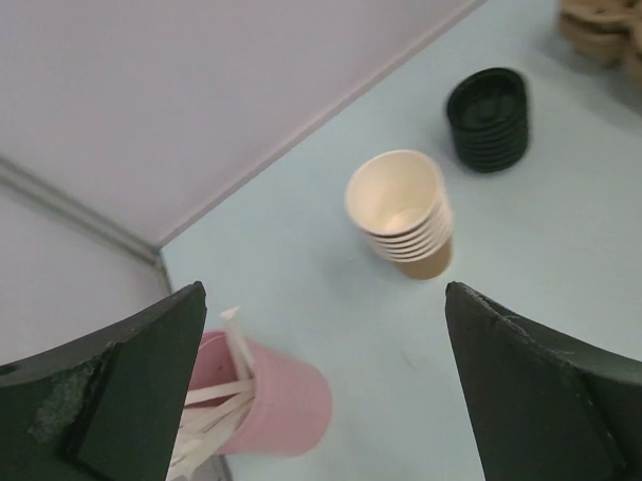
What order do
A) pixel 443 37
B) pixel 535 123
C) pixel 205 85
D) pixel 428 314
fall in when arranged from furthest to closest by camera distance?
pixel 443 37 → pixel 205 85 → pixel 535 123 → pixel 428 314

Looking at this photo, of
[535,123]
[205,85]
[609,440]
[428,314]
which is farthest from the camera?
[205,85]

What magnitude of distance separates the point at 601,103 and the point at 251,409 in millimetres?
523

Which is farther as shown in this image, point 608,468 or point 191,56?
point 191,56

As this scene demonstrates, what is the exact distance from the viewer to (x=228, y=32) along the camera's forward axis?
0.539 meters

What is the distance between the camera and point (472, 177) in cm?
51.9

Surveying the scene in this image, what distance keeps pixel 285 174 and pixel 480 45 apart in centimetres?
35.3

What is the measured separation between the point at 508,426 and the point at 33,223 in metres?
0.602

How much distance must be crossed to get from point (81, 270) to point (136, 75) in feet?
0.869

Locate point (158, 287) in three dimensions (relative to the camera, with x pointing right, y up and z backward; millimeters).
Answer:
(-270, -77, -686)

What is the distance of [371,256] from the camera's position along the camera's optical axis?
1.726 ft

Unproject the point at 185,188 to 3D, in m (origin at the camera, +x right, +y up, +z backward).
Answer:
(-0.219, 0.084, -0.672)

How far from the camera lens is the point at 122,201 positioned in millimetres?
638

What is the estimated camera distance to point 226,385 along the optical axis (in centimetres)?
39.5

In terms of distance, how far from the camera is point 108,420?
0.085 m

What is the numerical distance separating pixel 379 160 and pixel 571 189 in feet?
0.775

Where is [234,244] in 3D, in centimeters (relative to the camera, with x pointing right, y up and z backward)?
(-13.3, -0.7, -63.8)

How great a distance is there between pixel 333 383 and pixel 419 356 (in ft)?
0.338

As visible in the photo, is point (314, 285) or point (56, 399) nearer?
point (56, 399)

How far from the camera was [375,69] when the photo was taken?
67.3cm

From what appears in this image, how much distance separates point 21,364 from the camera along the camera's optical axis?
0.271ft

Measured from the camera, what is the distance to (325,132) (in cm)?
66.7

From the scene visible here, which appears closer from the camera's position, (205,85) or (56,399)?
(56,399)
